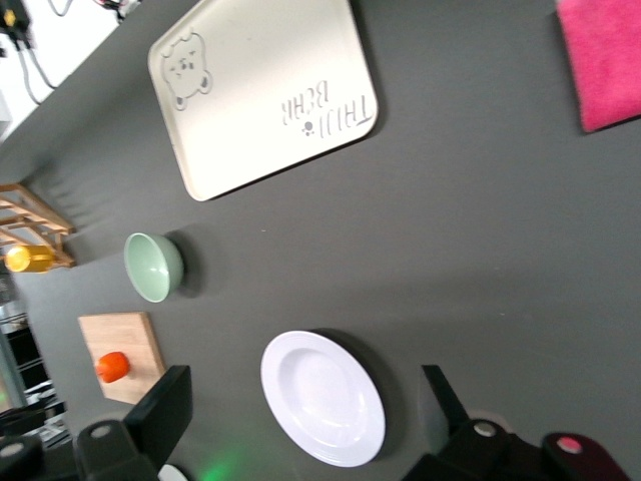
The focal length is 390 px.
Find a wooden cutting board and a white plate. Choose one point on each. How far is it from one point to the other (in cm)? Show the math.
Wooden cutting board: at (125, 333), depth ≈ 92.1 cm
White plate: at (322, 395), depth ≈ 60.5 cm
Difference in the image plane ≈ 47.2 cm
Depth difference = 92.1 − 60.5 = 31.6 cm
Straight-line distance = √(difference in the image plane² + depth difference²) = √(47.2² + 31.6²) = 56.8 cm
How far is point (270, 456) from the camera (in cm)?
73.4
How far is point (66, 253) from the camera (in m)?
1.033
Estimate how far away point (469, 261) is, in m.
0.438
